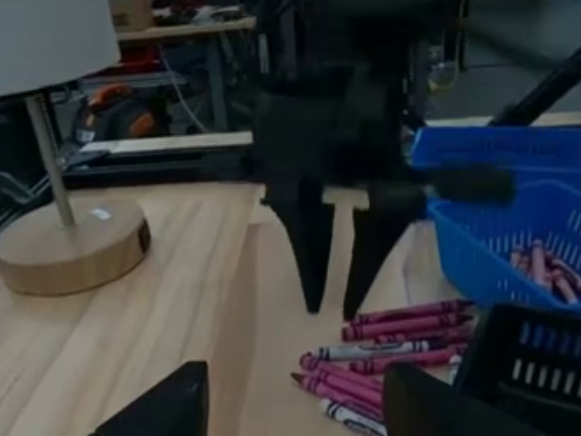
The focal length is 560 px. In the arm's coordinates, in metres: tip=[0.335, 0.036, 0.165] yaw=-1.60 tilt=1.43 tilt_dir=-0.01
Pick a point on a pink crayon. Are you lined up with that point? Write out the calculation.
Pink crayon: at (448, 306)
Where the gripper would land if lowered vertically: below the image
Offset right in the image ~ 0.115 m
Offset up in the image ~ 0.262 m
Image right, in the arm's axes = (cos(yaw), sin(yaw)) = (cos(-1.60), sin(-1.60)) = (-0.029, -1.000)
Image up, in the arm's axes = (-sin(yaw), cos(yaw)) = (1.000, -0.029)
Move = offset right * image right + offset up * image up = 0.115 * (-0.029, -1.000) + 0.262 * (1.000, -0.029) = (0.259, -0.123) m
Target = tip + move = (0.335, 0.036) + (0.259, -0.123) = (0.594, -0.087) m
Distance to move = sqrt(0.259**2 + (-0.123)**2) = 0.287 m
Lined up (within 0.02 m)? 0.287 >= 0.02, so no
